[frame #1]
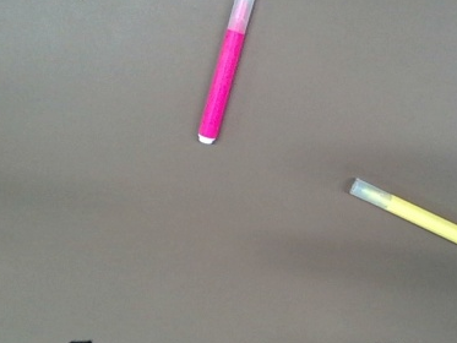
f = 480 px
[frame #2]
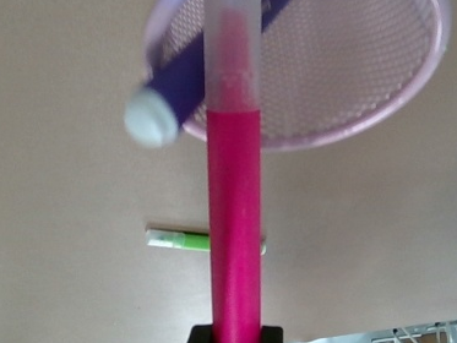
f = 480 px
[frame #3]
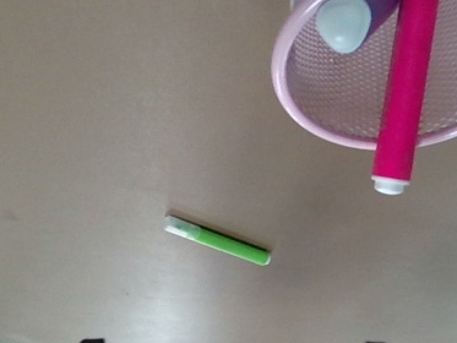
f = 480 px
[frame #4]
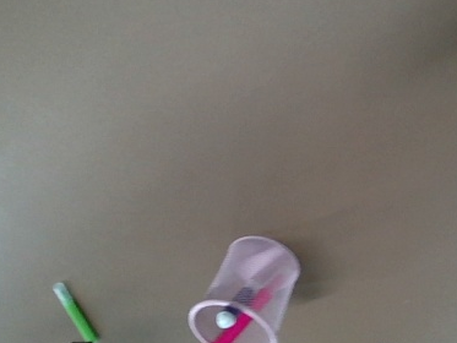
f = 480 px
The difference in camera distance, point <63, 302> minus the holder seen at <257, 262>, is 23cm.
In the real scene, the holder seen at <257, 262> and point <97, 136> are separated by 21cm, point to point.
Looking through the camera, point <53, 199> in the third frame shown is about 47cm away.
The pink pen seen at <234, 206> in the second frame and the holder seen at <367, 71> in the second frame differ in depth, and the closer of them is the pink pen.
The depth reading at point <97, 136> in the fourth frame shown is 50cm.
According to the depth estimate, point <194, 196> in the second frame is 40cm from the camera.
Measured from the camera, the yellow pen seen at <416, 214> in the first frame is 42cm away.
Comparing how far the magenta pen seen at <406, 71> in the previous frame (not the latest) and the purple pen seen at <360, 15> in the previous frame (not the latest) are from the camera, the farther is the magenta pen.
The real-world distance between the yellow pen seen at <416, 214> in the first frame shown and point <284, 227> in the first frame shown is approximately 12cm.
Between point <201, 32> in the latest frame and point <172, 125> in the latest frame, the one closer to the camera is point <201, 32> in the latest frame.
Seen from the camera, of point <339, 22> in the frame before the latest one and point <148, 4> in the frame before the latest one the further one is point <148, 4> in the frame before the latest one.
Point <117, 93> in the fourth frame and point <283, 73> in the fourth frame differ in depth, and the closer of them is point <283, 73> in the fourth frame.
